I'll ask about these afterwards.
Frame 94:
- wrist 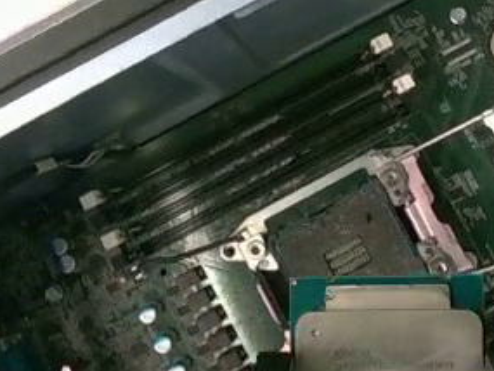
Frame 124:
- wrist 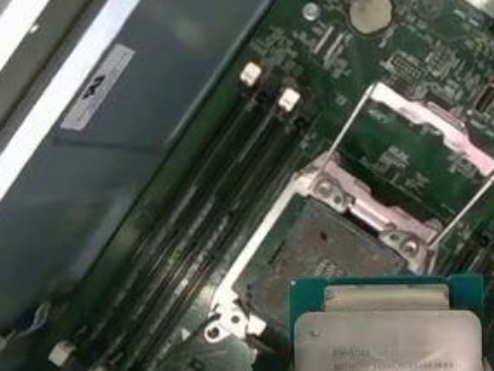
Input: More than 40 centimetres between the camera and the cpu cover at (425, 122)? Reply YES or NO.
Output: NO
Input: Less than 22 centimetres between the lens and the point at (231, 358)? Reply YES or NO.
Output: NO
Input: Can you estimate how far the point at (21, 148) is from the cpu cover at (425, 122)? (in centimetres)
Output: Approx. 18.5 centimetres
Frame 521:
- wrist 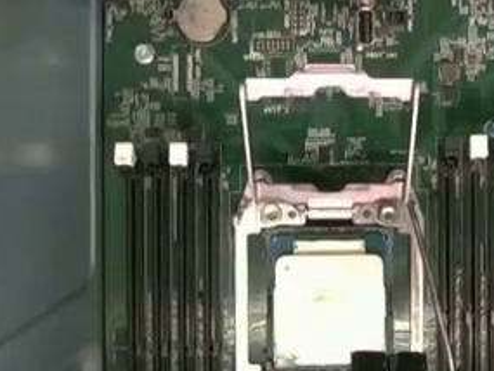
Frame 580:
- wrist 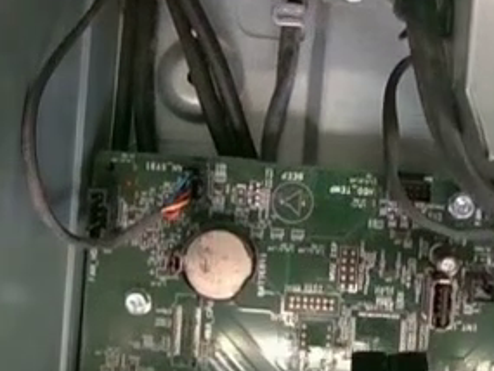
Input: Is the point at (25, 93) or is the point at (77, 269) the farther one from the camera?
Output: The point at (77, 269)
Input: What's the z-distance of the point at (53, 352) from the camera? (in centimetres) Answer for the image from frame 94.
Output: Approx. 34.1 centimetres
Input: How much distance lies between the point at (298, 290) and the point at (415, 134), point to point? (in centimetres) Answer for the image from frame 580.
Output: Approx. 6.0 centimetres
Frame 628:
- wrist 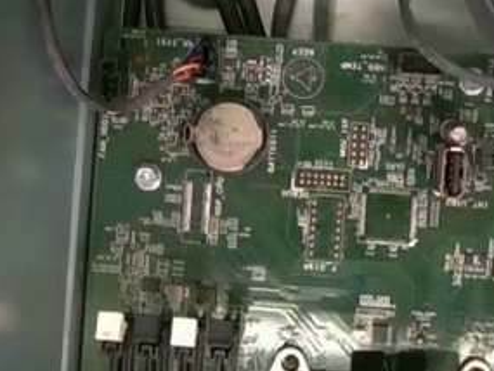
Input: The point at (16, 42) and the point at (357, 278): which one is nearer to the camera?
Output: The point at (16, 42)
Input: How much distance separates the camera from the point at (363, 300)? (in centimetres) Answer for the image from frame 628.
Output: Approx. 20.7 centimetres
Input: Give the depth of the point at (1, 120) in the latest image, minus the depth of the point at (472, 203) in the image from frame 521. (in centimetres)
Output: -10.6 centimetres
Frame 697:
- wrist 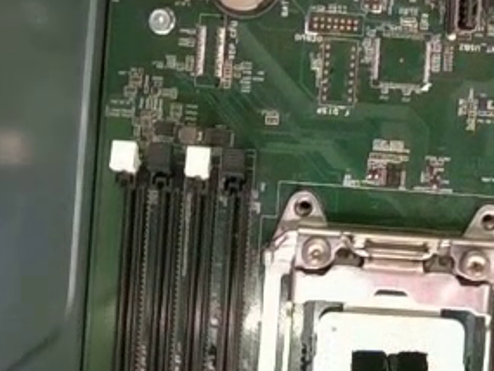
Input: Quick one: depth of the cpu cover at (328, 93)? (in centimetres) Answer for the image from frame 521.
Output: Approx. 27.3 centimetres
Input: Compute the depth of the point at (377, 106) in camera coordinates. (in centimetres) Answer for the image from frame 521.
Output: Approx. 27.2 centimetres
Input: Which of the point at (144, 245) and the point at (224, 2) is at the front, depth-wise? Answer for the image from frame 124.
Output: The point at (224, 2)
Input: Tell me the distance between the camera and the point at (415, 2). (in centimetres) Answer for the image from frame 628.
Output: Approx. 21.0 centimetres
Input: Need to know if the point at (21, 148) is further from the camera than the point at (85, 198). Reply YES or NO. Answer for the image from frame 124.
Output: NO
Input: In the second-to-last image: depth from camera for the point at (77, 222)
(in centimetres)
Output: Approx. 21.0 centimetres
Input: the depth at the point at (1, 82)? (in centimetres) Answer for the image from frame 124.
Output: Approx. 17.7 centimetres
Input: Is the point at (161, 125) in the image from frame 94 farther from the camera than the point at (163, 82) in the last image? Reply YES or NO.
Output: YES
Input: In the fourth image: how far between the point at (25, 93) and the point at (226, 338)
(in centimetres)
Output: Approx. 9.3 centimetres
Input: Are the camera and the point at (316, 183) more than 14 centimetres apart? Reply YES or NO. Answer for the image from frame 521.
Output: YES
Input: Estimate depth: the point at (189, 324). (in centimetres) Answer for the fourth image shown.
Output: Approx. 21.5 centimetres
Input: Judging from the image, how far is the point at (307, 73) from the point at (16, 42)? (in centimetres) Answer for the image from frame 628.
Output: Approx. 8.1 centimetres
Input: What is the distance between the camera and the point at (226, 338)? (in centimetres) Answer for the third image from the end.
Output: Approx. 21.4 centimetres
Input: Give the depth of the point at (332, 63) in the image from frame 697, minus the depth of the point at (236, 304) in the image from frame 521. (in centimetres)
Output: -8.2 centimetres
